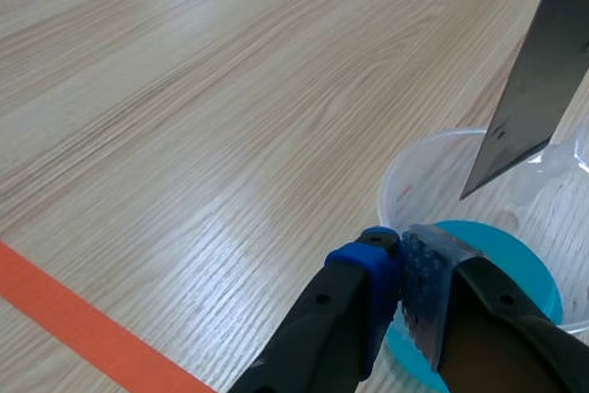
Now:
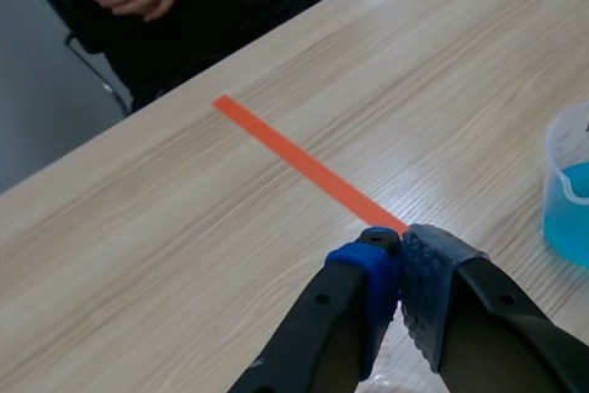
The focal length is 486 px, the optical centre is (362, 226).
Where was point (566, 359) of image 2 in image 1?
on the gripper
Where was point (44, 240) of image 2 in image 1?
out of view
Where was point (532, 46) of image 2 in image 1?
[340, 48]
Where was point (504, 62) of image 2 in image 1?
[304, 68]
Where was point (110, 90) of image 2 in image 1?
out of view
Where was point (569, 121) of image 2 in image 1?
[412, 165]
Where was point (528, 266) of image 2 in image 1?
out of view
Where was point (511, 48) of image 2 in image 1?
[313, 50]
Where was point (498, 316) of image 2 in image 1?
on the gripper
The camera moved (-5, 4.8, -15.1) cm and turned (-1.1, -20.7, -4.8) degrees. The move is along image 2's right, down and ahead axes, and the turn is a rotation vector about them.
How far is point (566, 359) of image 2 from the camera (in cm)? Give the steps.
In image 1: it moves with the camera, so can't triangulate
Estimated depth ≈ 7.0 cm
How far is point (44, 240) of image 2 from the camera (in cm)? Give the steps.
In image 1: out of view, so can't triangulate
Estimated depth ≈ 43.9 cm
